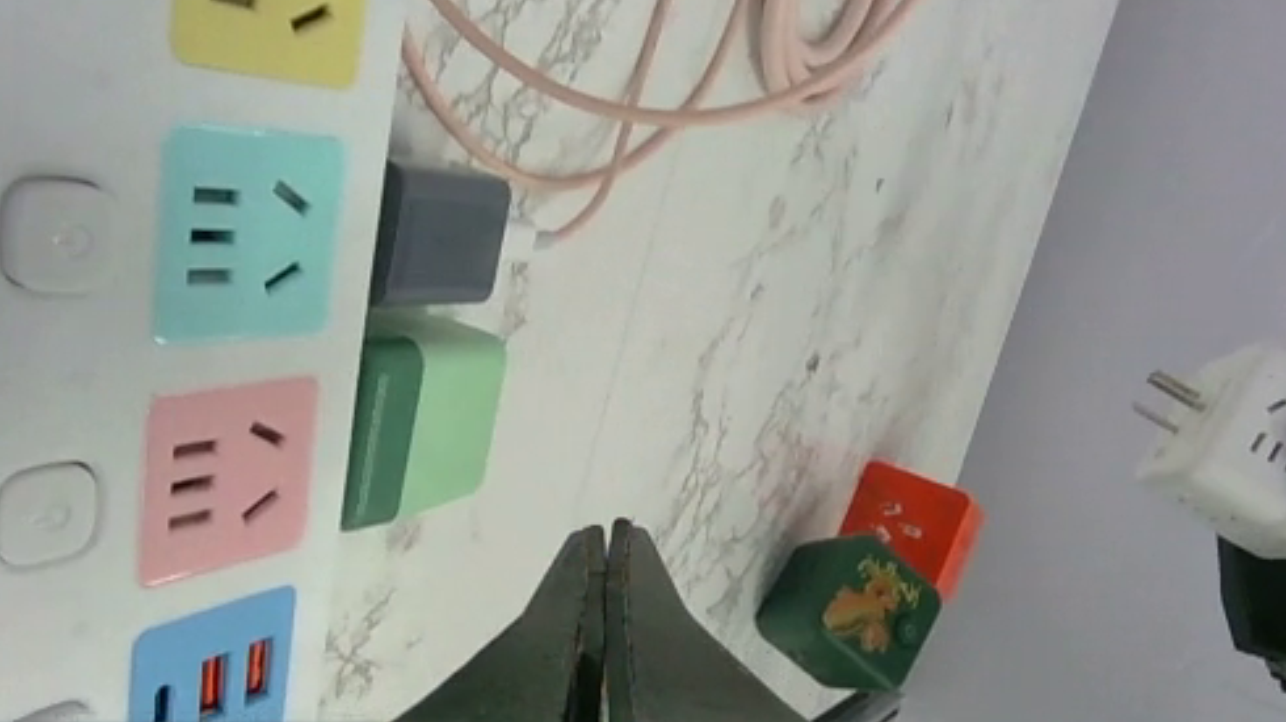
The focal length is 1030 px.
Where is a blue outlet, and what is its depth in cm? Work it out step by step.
Pixel: (248, 198)
Opposite edges: (244, 336), (255, 128)
Size in the image = √((255 − 244)² + (336 − 128)²) = 208 px
Physical size ≈ 3.3 cm
Depth = focal length × physical size / size in the image = 1030 × 3.3 / 208 = 16.3 cm
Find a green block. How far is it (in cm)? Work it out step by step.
Pixel: (849, 610)
Opposite edges: (784, 571), (916, 652)
Size in the image = √((916 − 784)² + (652 − 571)²) = 155 px
Physical size ≈ 7.1 cm
Depth = focal length × physical size / size in the image = 1030 × 7.1 / 155 = 47.2 cm
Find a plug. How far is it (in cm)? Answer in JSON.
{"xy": [1234, 421], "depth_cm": 34.7}
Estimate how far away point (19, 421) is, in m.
0.143
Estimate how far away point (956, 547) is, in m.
0.550
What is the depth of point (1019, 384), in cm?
80.5
